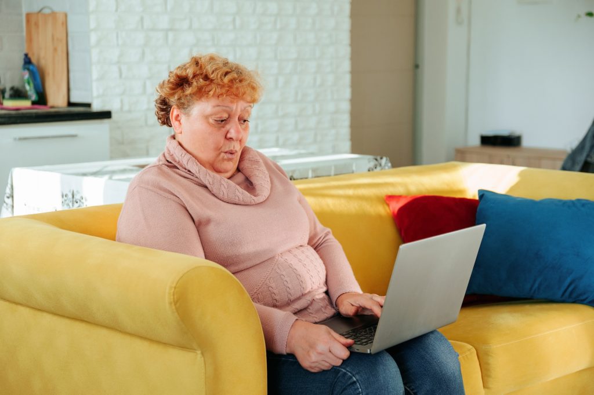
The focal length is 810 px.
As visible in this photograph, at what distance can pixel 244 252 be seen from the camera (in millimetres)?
1939

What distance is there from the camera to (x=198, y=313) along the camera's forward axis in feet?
5.03

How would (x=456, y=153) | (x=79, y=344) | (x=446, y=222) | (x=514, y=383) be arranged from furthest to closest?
(x=456, y=153) > (x=446, y=222) > (x=514, y=383) > (x=79, y=344)

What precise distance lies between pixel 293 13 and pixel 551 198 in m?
2.99

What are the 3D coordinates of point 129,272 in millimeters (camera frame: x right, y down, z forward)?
(-333, 150, 1604)

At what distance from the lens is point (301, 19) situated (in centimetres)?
543

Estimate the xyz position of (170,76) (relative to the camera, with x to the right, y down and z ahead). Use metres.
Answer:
(-0.32, -0.30, 2.02)

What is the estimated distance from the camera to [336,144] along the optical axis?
19.0 feet

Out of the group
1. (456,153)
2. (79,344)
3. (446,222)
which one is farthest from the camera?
(456,153)

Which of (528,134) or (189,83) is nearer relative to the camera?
(189,83)

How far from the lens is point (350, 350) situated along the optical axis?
5.64 ft

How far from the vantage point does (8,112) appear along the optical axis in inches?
157

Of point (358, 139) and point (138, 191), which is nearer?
point (138, 191)

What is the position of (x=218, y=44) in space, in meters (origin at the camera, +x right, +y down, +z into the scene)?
(-0.49, -0.95, 5.00)

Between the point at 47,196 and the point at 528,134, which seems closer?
the point at 47,196

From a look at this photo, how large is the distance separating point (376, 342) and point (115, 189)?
4.34ft

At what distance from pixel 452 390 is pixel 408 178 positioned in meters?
1.26

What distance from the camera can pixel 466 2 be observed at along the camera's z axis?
6973 millimetres

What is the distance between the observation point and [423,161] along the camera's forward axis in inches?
287

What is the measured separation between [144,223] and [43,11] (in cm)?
321

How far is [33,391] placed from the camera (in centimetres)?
194

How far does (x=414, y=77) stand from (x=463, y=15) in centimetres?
72

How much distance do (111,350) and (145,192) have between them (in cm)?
37
